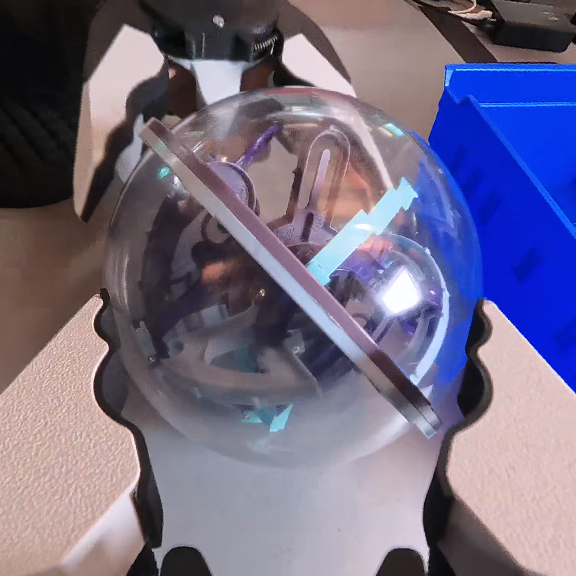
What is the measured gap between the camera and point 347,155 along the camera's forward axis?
133 mm

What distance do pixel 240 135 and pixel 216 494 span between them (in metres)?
0.17

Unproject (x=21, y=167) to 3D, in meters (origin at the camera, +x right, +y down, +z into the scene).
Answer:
(-0.186, -0.082, 0.311)

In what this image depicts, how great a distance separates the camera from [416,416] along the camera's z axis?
0.344 feet

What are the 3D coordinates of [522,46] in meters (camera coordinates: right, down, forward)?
(0.306, -0.309, 0.576)

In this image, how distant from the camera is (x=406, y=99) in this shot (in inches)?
18.39

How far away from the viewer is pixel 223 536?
0.642 feet

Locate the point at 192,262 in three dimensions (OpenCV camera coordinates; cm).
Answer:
(-2.9, -0.7, 13.1)

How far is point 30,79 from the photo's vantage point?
1.137ft

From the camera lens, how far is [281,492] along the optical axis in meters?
0.21

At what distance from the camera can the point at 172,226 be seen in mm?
135

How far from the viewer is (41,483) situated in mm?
68

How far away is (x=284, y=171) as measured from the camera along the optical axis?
5.18 inches
